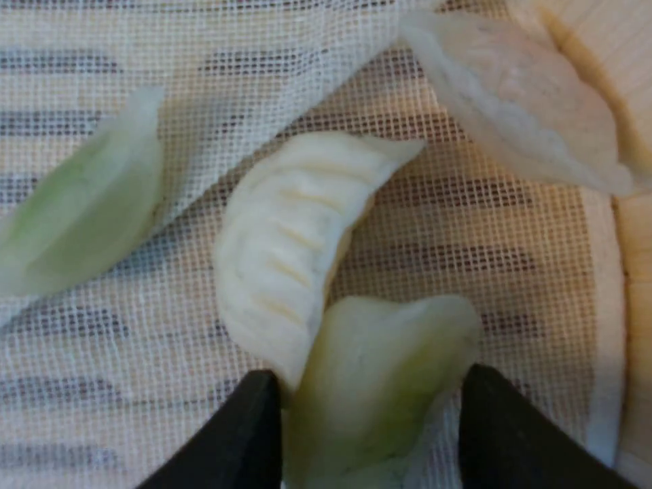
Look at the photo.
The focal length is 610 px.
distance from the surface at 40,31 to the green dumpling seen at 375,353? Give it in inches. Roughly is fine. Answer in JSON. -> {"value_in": 4}
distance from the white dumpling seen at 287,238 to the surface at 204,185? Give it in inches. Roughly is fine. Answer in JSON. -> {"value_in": 1}
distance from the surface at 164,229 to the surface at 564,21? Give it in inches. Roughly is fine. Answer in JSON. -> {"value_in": 4}
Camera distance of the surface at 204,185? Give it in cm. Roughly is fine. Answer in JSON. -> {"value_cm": 13}
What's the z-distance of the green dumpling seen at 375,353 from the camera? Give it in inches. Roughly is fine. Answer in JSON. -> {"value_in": 4}
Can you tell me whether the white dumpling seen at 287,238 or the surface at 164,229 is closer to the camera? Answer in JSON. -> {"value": "white dumpling seen at 287,238"}
